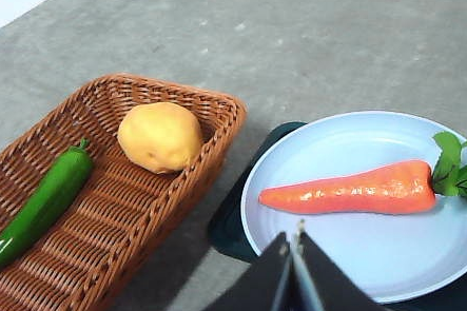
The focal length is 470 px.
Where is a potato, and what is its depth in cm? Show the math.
Pixel: (159, 136)
Opposite edges: (117, 138), (202, 138)
Size in pixels = 202 - 117 = 85 px
Real size ≈ 7.5 cm
Distance from the camera = focal length * real size / size in pixels = 470 * 7.5 / 85 = 41.5 cm
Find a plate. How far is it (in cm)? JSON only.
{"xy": [368, 260], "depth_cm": 35.4}
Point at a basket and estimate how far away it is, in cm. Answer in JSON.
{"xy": [74, 260], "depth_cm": 38.9}
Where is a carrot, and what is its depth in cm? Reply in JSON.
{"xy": [357, 189], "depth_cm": 37.0}
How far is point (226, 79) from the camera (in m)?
0.591
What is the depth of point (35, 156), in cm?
43.4
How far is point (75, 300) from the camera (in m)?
0.293
